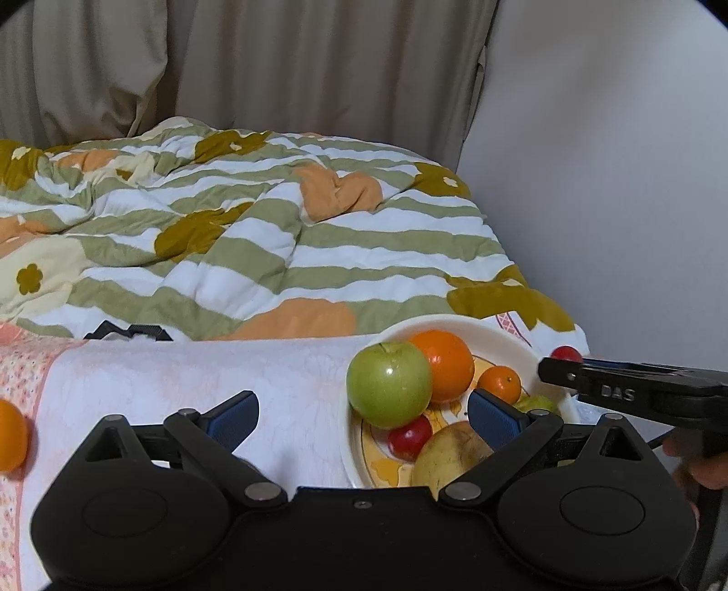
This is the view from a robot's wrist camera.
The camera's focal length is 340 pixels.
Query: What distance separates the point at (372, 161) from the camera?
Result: approximately 0.939 metres
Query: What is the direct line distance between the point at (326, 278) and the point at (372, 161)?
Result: approximately 0.525 metres
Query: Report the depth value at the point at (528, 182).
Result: approximately 0.845 metres
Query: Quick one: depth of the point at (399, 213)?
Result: approximately 0.773 metres
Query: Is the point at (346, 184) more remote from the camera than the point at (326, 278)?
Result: yes
